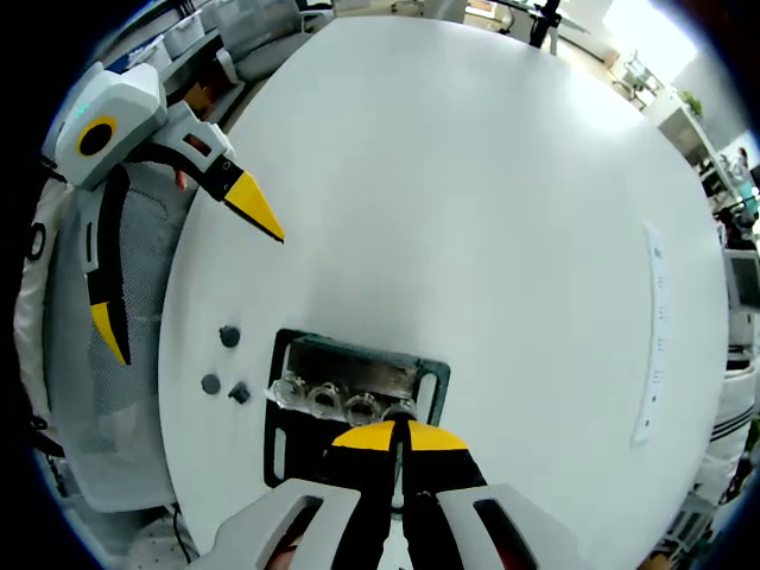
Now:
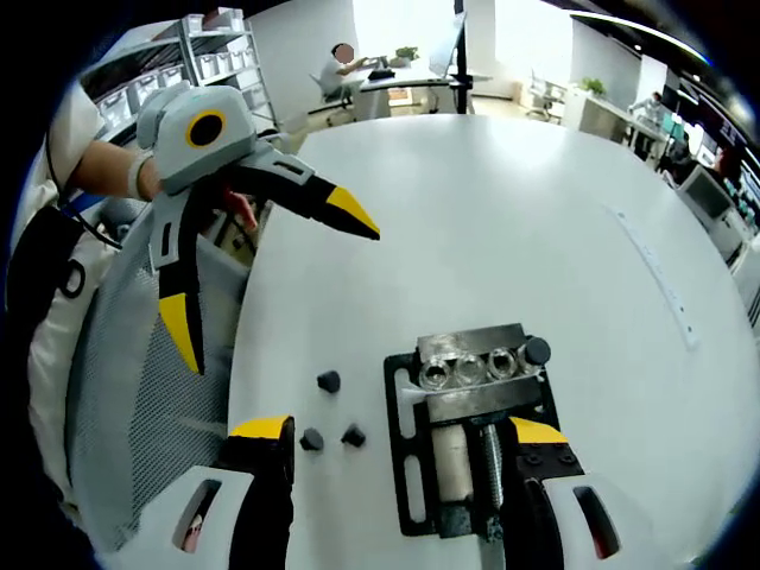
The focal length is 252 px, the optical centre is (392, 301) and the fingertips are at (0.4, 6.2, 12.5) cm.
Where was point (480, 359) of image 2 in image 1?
[338, 397]
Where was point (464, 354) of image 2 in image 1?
[325, 384]
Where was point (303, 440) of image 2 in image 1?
[202, 382]
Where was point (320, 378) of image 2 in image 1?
[223, 331]
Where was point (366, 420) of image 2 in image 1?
[252, 382]
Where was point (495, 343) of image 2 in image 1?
[369, 383]
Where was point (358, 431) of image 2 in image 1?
[243, 391]
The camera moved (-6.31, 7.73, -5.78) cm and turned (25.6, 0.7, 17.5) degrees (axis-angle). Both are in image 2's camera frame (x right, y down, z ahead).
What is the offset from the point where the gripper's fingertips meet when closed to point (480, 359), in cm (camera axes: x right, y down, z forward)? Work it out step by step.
Same point in image 1: (338, 397)
Lens distortion: small
Without the rotation = (338, 397) rotated by (-25.6, -0.7, -17.5) degrees = (379, 585)
Shift in y = 585 - 359 = 226 px
Pixels from centre = 585 - 301 = 284 px
Depth = (focal length * move down - pixels from centre * move ahead) / shift = (252 * 7.73 - 284 * (-5.78)) / 226 = (1947.96 - (-1641.52)) / 226 = 3589.48 / 226 = 15.9 cm
Right of the camera: about 5.9 cm
Down from the camera: about 3.9 cm
Offset = (right, down, depth) - fingertips = (5.9, 3.9, 15.9) - (0.4, 6.2, 12.5) = (5.5, -2.3, 3.4) cm
Between the fingers? no
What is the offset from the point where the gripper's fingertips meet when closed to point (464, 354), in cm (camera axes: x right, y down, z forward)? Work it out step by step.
Same point in image 1: (325, 384)
Lens distortion: small
Without the rotation = (325, 384) rotated by (-25.6, -0.7, -17.5) degrees = (357, 568)
Shift in y = 568 - 354 = 214 px
Pixels from centre = 568 - 301 = 267 px
Depth = (focal length * move down - pixels from centre * move ahead) / shift = (252 * 7.73 - 267 * (-5.78)) / 214 = (1947.96 - (-1543.26)) / 214 = 3491.22 / 214 = 16.3 cm
Right of the camera: about 4.9 cm
Down from the camera: about 3.6 cm
Offset = (right, down, depth) - fingertips = (4.9, 3.6, 16.3) - (0.4, 6.2, 12.5) = (4.5, -2.6, 3.8) cm
Between the fingers? no
